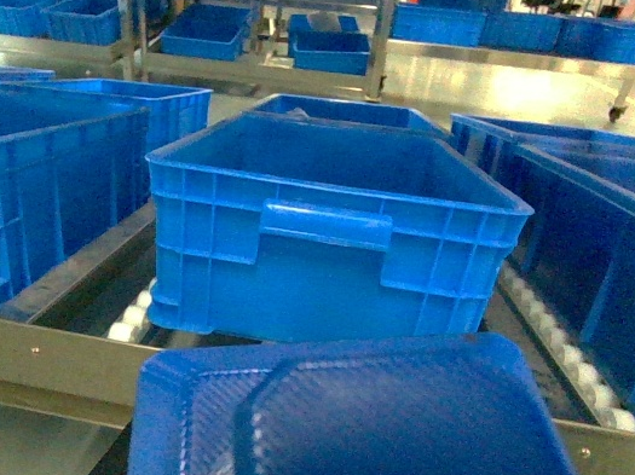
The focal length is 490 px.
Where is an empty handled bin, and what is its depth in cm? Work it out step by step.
Pixel: (330, 236)
Edge pixels: (157, 216), (509, 251)
Size in pixels = sqrt((509 - 157)**2 + (251 - 216)**2) = 354 px
Actual size ~ 29.4 cm
Distance from the camera = focal length * actual size / size in pixels = 490 * 29.4 / 354 = 40.7 cm
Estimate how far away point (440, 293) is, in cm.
41.1
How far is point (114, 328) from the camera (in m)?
0.48
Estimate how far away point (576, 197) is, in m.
0.56
